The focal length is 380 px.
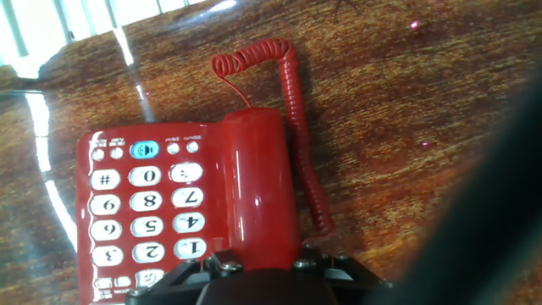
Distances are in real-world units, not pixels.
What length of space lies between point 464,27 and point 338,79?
110 millimetres

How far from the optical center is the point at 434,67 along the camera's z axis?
0.315 metres

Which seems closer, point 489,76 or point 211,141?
point 211,141

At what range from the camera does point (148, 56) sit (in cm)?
31.1

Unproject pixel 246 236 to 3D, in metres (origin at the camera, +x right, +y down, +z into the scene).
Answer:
(-0.019, 0.060, 0.263)

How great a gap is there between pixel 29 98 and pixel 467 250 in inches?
14.60

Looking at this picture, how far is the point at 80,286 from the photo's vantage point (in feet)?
0.911

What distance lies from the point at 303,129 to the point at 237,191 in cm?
7.7

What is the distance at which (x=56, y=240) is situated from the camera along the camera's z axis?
324mm

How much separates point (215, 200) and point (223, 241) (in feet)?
0.099

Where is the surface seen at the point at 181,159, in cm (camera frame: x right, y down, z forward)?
(-6.9, 0.8, 28.8)

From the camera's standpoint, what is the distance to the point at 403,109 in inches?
12.52

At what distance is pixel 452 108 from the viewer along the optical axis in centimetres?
31.9

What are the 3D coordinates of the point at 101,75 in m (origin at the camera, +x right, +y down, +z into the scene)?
(-0.140, -0.059, 0.312)

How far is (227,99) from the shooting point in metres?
0.315

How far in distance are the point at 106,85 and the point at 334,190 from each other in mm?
207

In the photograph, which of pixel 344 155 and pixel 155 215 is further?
pixel 344 155

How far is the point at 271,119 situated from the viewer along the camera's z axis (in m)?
0.280

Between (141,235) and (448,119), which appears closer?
(141,235)

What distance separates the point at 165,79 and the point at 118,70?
0.039 m

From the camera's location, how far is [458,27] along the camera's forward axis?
1.028ft
